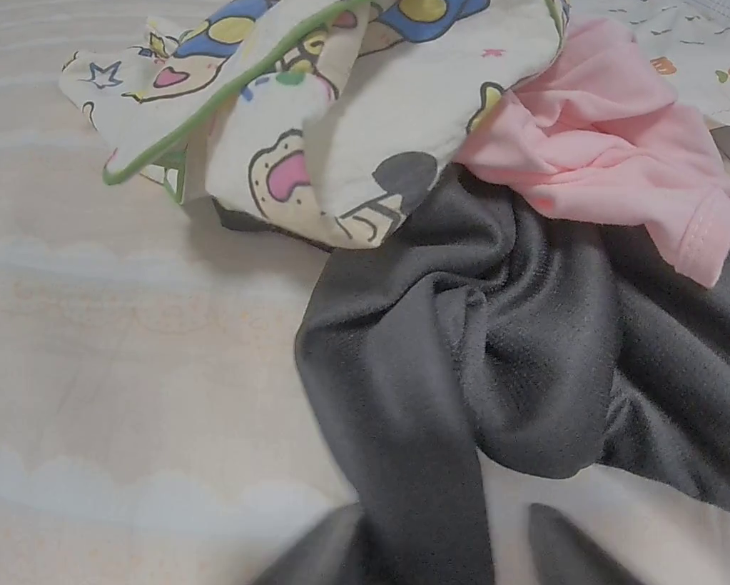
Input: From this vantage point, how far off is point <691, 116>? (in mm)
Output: Somewhere near 101 mm.
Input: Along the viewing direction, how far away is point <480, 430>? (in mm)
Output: The camera is 96 mm from point <480, 430>.
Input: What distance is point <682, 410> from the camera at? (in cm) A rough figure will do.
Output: I'd say 9 cm.
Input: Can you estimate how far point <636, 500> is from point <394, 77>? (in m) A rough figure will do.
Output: Straight line: 0.17 m.
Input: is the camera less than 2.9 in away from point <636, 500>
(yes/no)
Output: no
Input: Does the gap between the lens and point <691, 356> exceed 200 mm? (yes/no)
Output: no
